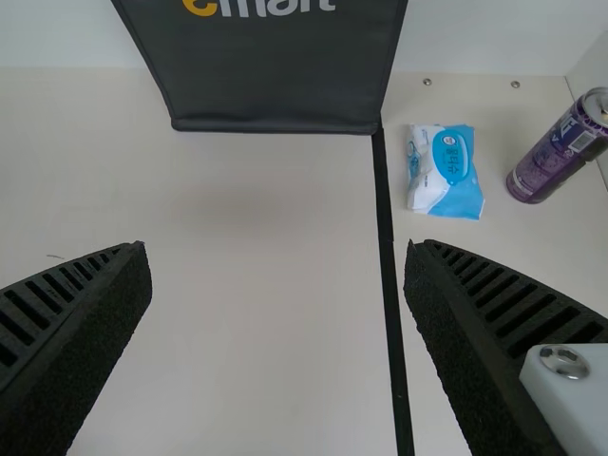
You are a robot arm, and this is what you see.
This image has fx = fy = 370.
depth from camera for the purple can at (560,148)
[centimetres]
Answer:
40
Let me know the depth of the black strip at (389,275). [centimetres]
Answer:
45
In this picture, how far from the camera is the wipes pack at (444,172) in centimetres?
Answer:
45
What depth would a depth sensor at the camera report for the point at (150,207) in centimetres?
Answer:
49
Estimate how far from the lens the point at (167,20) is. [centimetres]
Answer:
39
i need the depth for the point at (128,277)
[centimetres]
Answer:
10
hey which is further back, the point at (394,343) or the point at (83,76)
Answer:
point at (83,76)
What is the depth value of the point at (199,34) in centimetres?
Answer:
41
